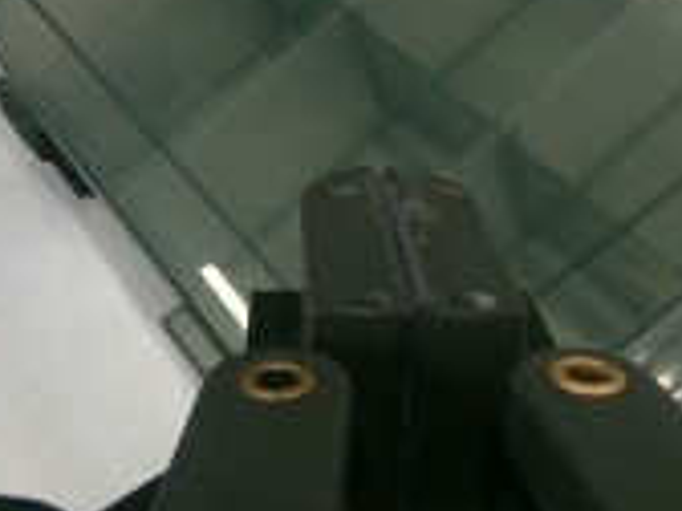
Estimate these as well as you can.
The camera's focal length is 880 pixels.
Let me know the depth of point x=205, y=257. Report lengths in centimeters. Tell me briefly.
Point x=205, y=257 appears at a camera distance of 17.6 cm.
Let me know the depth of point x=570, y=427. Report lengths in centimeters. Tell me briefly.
Point x=570, y=427 appears at a camera distance of 7.0 cm.
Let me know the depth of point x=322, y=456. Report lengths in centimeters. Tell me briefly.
Point x=322, y=456 appears at a camera distance of 6.8 cm.
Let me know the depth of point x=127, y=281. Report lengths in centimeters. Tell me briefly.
Point x=127, y=281 appears at a camera distance of 22.7 cm.
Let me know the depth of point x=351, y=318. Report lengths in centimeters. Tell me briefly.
Point x=351, y=318 appears at a camera distance of 8.5 cm.
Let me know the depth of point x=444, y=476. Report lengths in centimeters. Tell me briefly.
Point x=444, y=476 appears at a camera distance of 8.8 cm.
